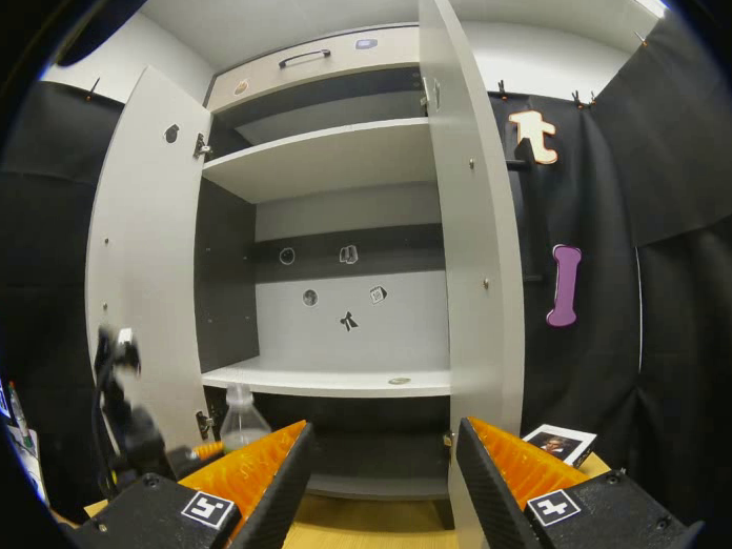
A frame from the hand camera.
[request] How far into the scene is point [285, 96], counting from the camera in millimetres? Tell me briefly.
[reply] The distance from the camera to point [285, 96] is 592 millimetres.
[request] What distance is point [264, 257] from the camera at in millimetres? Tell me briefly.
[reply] The depth of point [264, 257] is 846 millimetres.
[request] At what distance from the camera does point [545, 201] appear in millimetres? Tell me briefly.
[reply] The depth of point [545, 201] is 995 millimetres.
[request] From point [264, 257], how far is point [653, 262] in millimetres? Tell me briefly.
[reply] The distance separating point [264, 257] and point [653, 262] is roughly 1429 millimetres.
